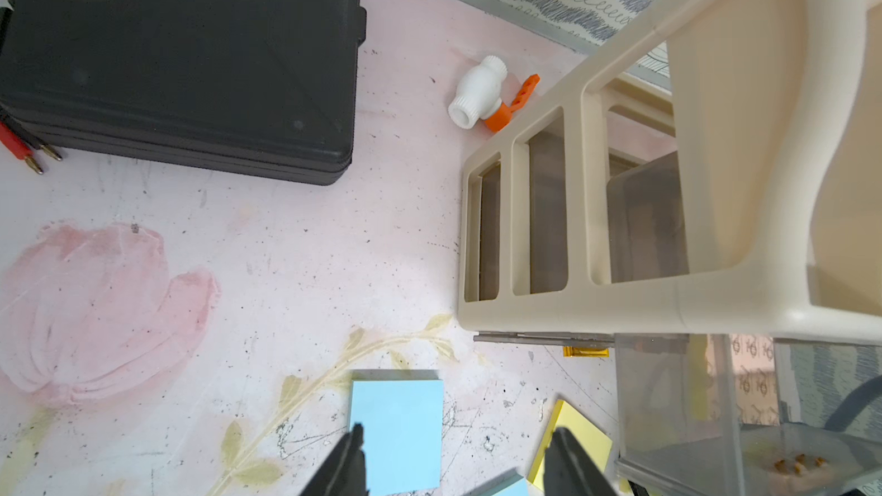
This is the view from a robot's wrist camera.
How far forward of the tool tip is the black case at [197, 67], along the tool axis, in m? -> ~0.188m
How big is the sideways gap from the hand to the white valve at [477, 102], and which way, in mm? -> Right 20mm
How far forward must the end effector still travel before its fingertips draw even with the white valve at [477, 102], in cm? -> ~32.5cm
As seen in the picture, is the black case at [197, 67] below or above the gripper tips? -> Above
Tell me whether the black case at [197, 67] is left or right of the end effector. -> Left
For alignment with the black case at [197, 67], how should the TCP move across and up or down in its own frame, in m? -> Left 0.159m / up 0.071m
